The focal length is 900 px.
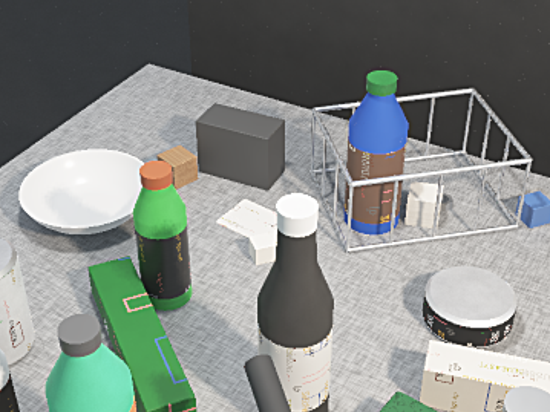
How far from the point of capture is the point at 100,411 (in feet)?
2.08

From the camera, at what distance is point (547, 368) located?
783mm

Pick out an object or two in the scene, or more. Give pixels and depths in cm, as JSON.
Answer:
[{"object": "block", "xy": [422, 204], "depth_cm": 99.4}, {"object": "bottle", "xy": [297, 316], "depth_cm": 68.8}]

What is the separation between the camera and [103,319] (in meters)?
0.88

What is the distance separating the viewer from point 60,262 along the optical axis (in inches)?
37.83

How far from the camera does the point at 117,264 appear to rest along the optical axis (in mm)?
904
